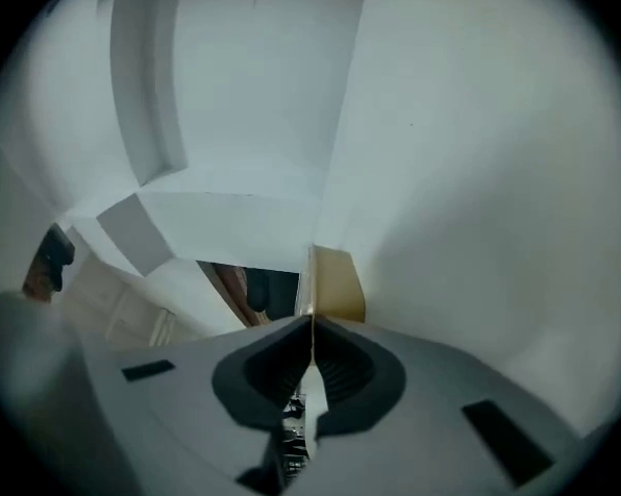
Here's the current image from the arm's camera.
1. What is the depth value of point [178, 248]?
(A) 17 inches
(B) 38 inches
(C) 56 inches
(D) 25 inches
(D)
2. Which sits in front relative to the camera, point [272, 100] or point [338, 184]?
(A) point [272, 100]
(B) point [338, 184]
(B)
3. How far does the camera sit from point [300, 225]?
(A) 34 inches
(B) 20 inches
(B)
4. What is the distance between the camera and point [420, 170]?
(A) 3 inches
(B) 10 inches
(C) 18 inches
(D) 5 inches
(A)
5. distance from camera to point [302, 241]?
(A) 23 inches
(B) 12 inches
(A)
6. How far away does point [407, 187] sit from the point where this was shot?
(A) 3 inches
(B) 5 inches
(A)
